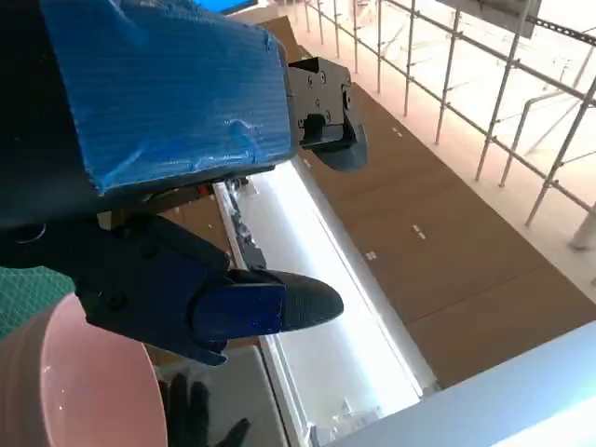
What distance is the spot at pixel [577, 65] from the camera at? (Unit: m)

2.19 metres.

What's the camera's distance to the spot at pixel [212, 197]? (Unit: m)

2.74 metres.

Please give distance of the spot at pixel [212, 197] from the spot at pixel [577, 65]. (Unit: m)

2.51 metres.

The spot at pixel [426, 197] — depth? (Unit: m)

2.31 metres.

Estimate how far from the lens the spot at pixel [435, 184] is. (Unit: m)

2.37 metres.

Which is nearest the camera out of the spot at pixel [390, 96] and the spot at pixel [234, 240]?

The spot at pixel [234, 240].

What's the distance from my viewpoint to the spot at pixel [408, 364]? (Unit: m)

1.78 metres.

